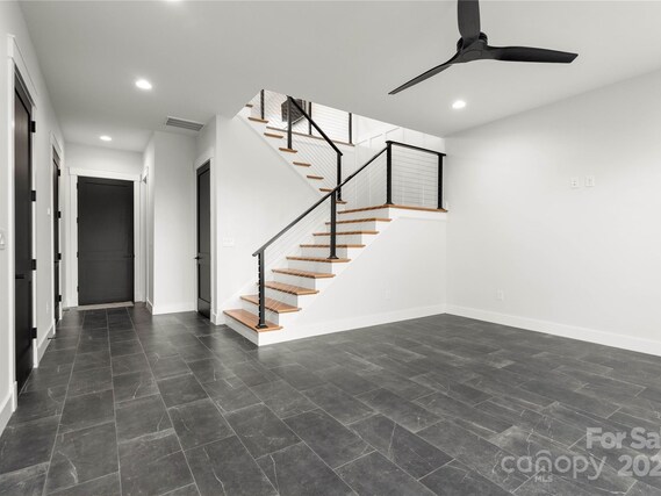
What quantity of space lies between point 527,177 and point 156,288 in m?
5.41

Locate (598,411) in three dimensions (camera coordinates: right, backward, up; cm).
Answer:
(174, -226, -106)

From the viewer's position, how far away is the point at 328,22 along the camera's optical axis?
2719 mm

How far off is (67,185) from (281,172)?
3.73m

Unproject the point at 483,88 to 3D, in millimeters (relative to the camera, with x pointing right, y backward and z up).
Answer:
(1671, -3815, 1733)

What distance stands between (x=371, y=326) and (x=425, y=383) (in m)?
1.84

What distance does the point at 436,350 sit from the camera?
3.55 meters

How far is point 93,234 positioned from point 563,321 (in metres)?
7.29

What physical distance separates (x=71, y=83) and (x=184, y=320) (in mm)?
3053

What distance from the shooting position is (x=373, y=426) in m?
2.07

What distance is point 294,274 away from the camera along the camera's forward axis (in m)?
4.53

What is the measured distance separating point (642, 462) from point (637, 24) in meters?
3.05

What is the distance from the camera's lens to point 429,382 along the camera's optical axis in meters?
2.72

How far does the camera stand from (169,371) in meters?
2.99

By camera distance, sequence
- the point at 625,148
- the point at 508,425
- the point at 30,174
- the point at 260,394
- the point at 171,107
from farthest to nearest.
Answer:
the point at 171,107
the point at 625,148
the point at 30,174
the point at 260,394
the point at 508,425

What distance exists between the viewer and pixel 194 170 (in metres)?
5.59

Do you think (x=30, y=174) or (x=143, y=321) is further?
(x=143, y=321)

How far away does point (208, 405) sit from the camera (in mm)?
2351

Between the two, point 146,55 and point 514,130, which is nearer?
point 146,55

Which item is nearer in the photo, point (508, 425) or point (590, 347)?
point (508, 425)

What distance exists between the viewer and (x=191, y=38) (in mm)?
2944

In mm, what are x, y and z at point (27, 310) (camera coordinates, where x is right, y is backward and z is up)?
(-2505, -2940, -519)

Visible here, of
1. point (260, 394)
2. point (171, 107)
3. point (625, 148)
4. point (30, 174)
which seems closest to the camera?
point (260, 394)
